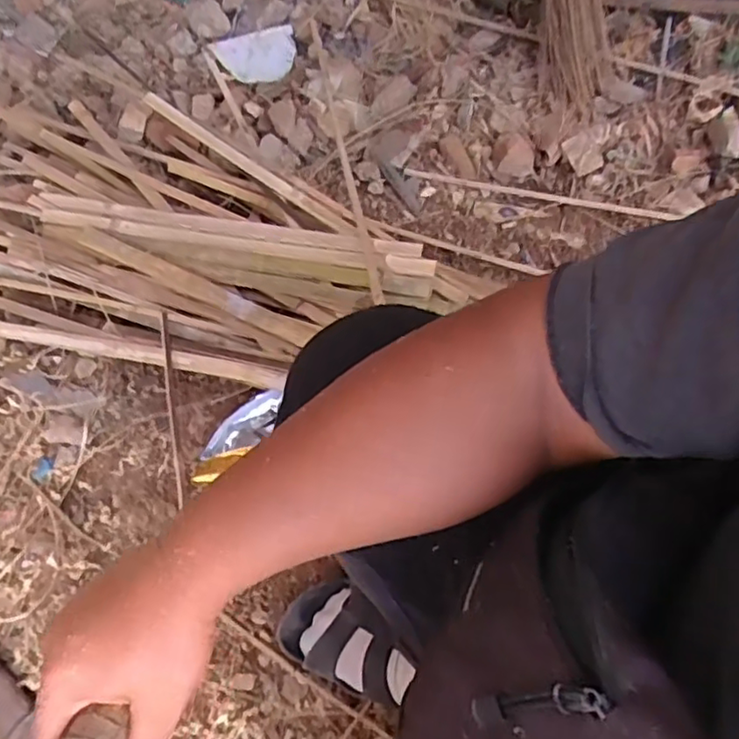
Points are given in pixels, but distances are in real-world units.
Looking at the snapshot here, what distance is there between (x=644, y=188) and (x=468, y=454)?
2.883 ft

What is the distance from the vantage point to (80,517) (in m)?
0.830

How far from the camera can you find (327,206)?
91.9cm

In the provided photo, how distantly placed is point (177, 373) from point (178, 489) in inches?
6.05

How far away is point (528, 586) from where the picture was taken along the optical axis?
0.290 m

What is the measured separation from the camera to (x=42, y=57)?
1.189m

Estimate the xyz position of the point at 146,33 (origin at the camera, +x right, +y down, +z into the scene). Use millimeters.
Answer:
(-428, -644, 1248)

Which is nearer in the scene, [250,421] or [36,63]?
[250,421]

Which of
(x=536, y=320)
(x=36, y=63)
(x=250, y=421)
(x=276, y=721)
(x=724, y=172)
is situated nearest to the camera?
(x=536, y=320)

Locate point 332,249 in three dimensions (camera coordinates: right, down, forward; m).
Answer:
(-0.051, -0.165, 0.893)

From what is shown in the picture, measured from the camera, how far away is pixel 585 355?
0.299 m

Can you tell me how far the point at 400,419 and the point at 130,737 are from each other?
0.225m

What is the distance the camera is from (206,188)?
1018mm

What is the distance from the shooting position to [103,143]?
1.008 m

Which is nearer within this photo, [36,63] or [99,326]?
[99,326]

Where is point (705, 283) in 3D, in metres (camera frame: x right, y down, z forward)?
(0.138, -0.035, 0.268)

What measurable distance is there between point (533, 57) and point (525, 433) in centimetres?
113.7

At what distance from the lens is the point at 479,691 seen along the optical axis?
0.933 ft

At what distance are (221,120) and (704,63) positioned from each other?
85.9 centimetres

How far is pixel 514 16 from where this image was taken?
4.236 feet

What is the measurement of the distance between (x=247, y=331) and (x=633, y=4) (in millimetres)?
1029

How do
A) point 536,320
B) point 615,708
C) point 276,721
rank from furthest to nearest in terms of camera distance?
point 276,721, point 536,320, point 615,708

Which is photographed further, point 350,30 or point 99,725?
point 350,30
